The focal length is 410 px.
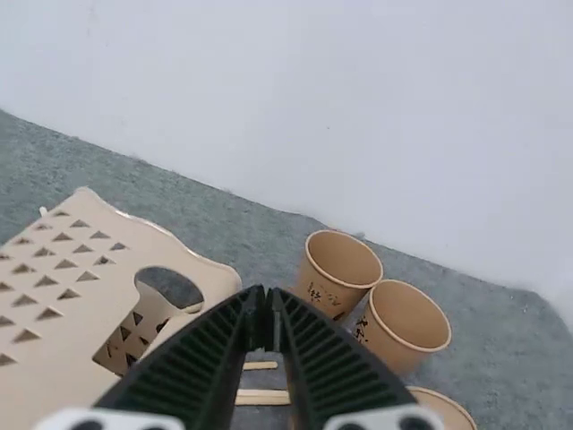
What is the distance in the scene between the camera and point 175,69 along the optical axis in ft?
1.646

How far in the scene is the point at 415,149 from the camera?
0.528 metres

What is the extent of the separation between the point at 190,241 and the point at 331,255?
6.68 inches

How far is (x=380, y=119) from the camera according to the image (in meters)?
0.511

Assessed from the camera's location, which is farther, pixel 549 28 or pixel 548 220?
pixel 548 220

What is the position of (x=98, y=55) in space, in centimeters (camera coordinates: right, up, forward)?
(-22.3, 18.9, 49.4)

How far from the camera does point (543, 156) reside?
0.510 meters

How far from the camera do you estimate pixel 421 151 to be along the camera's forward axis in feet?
1.736

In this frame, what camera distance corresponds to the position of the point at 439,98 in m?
0.488

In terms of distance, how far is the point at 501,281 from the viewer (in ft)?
2.065

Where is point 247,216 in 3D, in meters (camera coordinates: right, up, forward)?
(-0.049, -0.007, 0.561)

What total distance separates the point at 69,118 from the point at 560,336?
0.716 meters

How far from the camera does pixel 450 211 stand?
576 mm

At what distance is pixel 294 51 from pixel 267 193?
0.676 feet

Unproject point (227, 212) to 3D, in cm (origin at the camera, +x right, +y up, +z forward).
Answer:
(-7.5, -0.2, 55.2)

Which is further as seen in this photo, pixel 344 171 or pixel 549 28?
pixel 344 171

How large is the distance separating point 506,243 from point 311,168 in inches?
11.90

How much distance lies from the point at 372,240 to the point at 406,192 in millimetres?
95

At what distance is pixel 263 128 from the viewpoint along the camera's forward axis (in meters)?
0.546

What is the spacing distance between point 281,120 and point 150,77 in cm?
17.2
